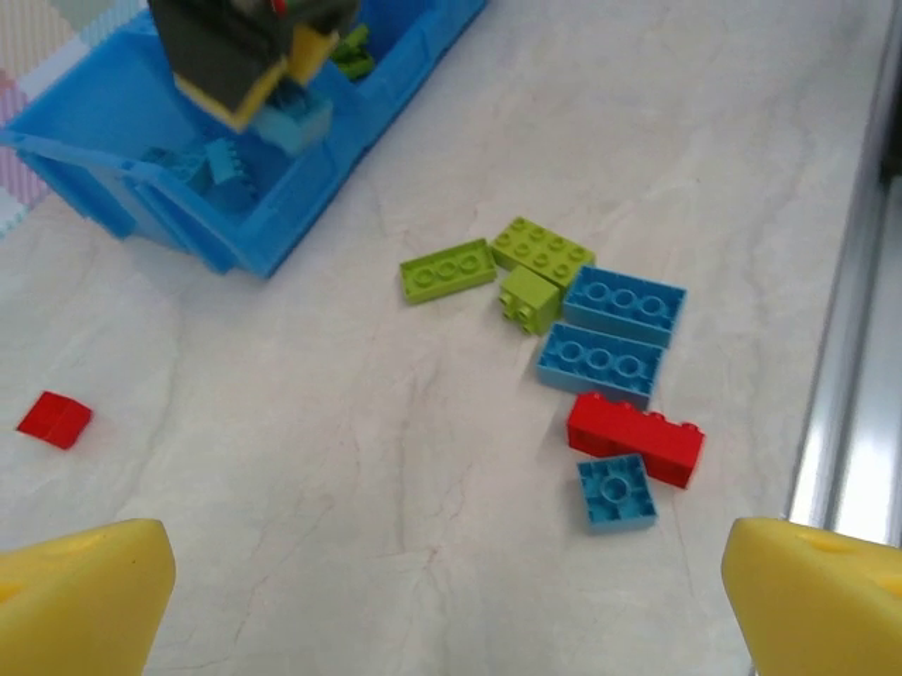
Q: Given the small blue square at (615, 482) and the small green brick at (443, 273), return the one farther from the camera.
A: small green brick
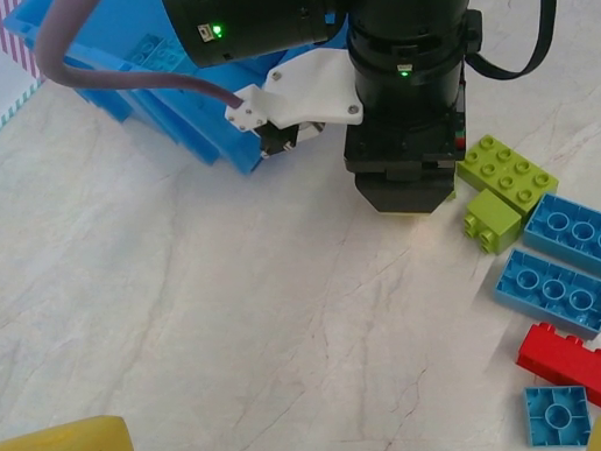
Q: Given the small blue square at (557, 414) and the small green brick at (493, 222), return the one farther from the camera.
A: small green brick
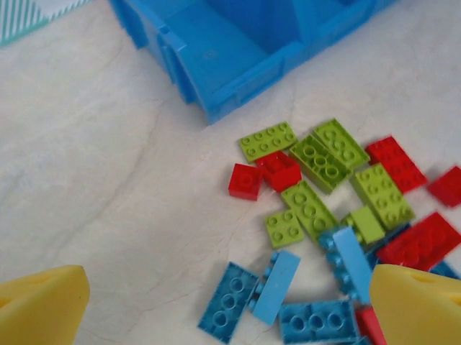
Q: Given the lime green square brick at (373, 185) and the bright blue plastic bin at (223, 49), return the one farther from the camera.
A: bright blue plastic bin
